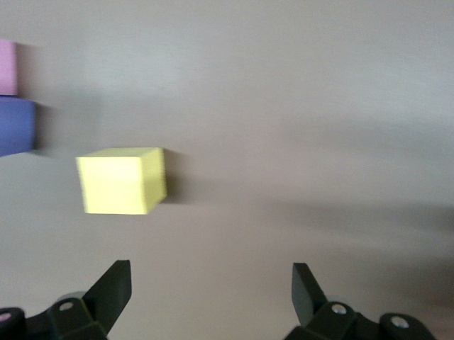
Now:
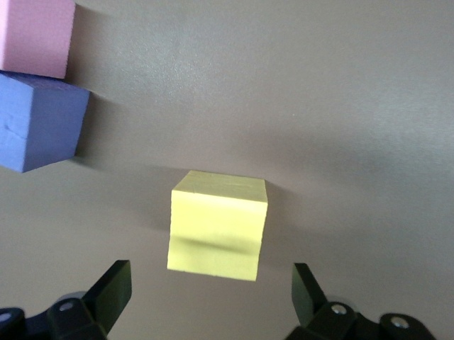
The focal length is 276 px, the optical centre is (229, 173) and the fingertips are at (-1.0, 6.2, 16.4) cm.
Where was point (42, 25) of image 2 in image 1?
out of view
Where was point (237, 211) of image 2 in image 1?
[122, 165]
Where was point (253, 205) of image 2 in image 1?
[131, 159]
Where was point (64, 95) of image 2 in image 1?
[9, 105]
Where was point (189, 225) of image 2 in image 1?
[94, 180]
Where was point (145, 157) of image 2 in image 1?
[79, 143]
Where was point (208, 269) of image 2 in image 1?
[112, 209]
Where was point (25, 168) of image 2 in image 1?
out of view
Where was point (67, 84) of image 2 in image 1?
[15, 98]
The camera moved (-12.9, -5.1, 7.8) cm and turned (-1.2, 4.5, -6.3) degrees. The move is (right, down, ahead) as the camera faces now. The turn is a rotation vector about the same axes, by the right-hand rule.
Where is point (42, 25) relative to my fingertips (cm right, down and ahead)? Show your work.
Match in image 1: out of view, so can't triangulate
Depth by eye: about 19.2 cm
Right of the camera: about -13.2 cm
Down from the camera: about -10.4 cm
From the fingertips = (right, down, depth) - fingertips = (-13.2, -10.4, 19.2) - (-1.0, 6.2, 16.4) = (-12.2, -16.6, 2.8) cm
Between the fingers? no
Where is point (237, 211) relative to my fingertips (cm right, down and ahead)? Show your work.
Match in image 1: (122, 165)
Lens distortion: small
Without the rotation = (122, 165) rotated by (1.2, -4.5, 6.3) degrees = (98, 146)
Disparity in x = 98 - 237 = -139 px
Pixels from centre = 98 - 229 = -131 px
Depth = (focal length * move right - pixels from centre * move ahead) / disparity = (276 * (-12.9) - (-131) * 7.8) / (-139) = (-3560.4 - (-1021.8)) / (-139) = -2538.6 / (-139) = 18.3 cm
Right of the camera = (x - centre x) * depth / focal length = (237 - 229) * 18.3 / 276 = 0.5 cm
Down from the camera = (y - centre y) * depth / focal length = (211 - 173) * 18.3 / 276 = 2.5 cm
From the fingertips = (right, down, depth) - fingertips = (0.5, 2.5, 18.3) - (-1.0, 6.2, 16.4) = (1.5, -3.7, 1.9) cm
Between the fingers? no
